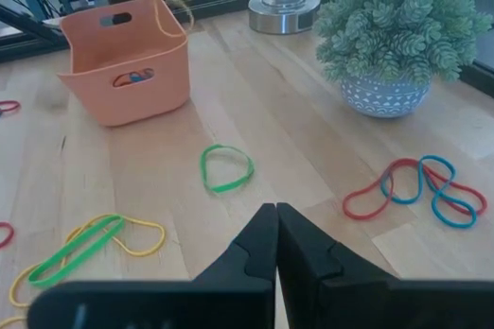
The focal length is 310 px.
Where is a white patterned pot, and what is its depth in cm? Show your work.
Pixel: (379, 99)
Opposite edges: (343, 94), (421, 101)
Size in the image = √((421 − 343)² + (101 − 94)²) = 78 px
True size ≈ 7.8 cm
Distance = focal length × true size / size in the image = 310 × 7.8 / 78 = 31.0 cm
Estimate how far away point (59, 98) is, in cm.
42.8
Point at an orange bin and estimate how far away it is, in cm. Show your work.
Pixel: (128, 78)
Opposite edges: (60, 76), (187, 49)
Size in the image = √((187 − 60)² + (76 − 49)²) = 130 px
True size ≈ 12.9 cm
Distance = focal length × true size / size in the image = 310 × 12.9 / 130 = 30.8 cm
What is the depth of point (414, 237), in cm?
24.1
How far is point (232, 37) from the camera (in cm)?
53.1
